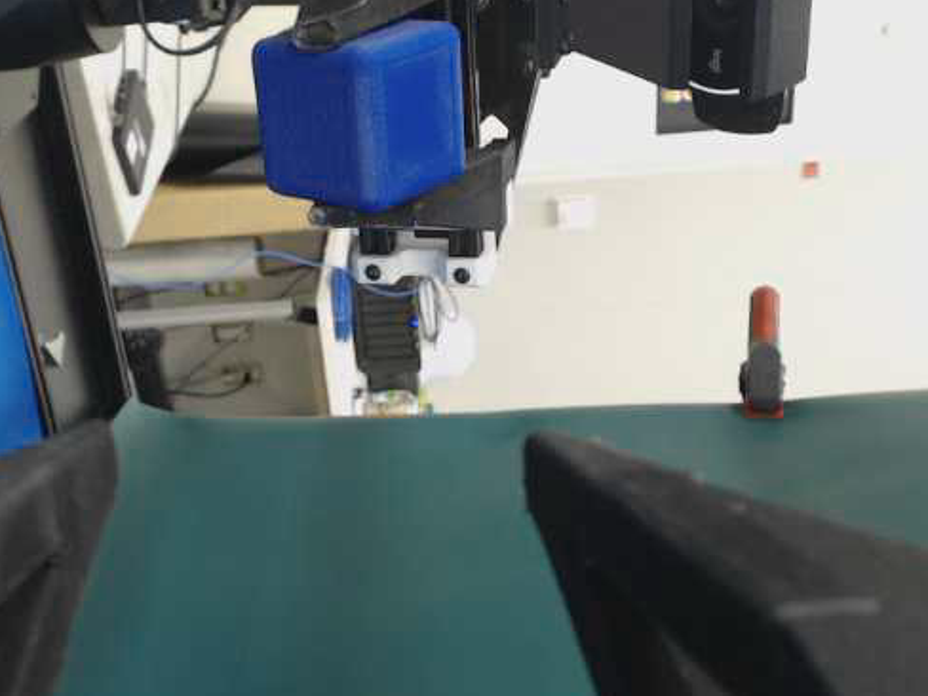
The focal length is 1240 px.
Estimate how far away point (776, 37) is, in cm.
37.5
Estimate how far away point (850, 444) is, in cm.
86.6
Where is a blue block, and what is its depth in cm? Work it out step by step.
Location: (360, 116)
Edge pixels: (263, 130), (463, 108)
Apparent size = √((463 - 263)² + (130 - 108)²) = 201 px
Actual size ≈ 5.2 cm
Depth = focal length · actual size / apparent size = 1240 · 5.2 / 201 = 32.1 cm
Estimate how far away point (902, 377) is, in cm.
308.1
